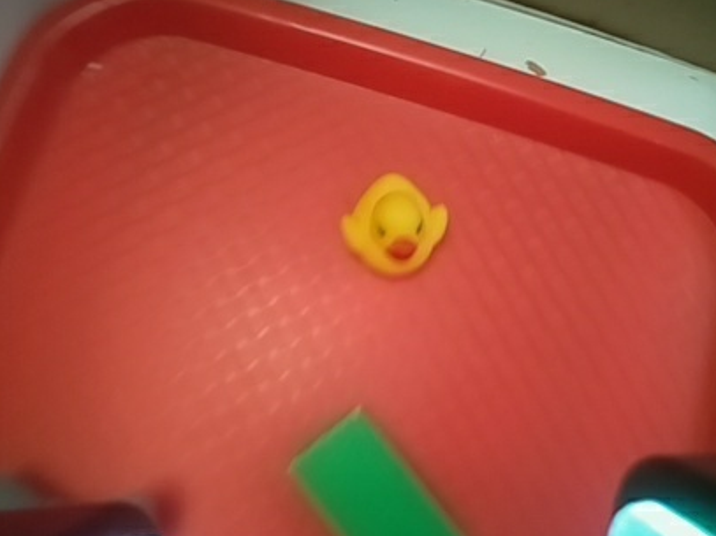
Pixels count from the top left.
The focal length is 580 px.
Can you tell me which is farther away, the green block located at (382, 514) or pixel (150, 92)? Pixel (150, 92).
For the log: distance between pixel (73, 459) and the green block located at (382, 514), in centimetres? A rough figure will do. 11cm.
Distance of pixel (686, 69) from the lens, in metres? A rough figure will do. 0.23m.
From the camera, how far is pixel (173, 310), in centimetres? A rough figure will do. 20cm.
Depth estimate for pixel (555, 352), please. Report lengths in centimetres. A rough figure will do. 21cm.
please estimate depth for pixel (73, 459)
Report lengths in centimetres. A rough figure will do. 19cm.
